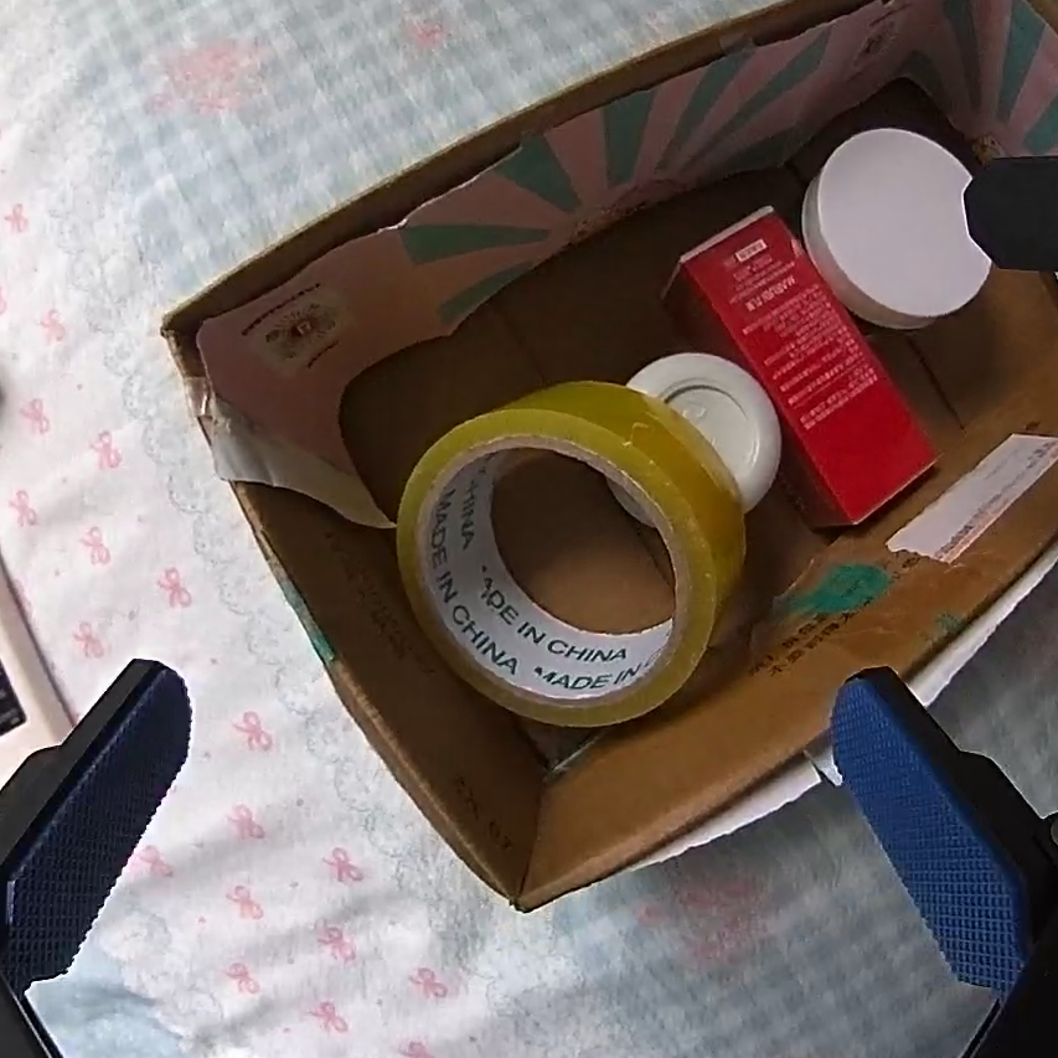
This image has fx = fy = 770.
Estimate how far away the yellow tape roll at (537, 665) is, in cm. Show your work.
Real span ≈ 9.1 cm
Edges: (512, 403), (646, 711)
Span in pixels = √((646 − 512)² + (711 − 403)²) = 336 px
Distance from the camera = focal length × real span / span in pixels = 770 × 9.1 / 336 = 20.9 cm
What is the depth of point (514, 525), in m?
0.262
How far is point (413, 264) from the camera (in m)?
0.211
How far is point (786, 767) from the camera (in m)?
0.167
